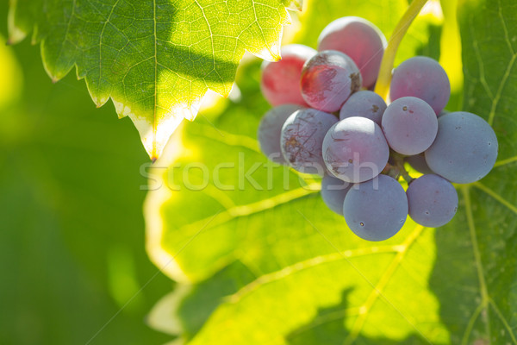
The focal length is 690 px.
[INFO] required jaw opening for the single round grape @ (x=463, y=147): 0.015 metres
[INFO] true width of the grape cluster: 0.050 metres
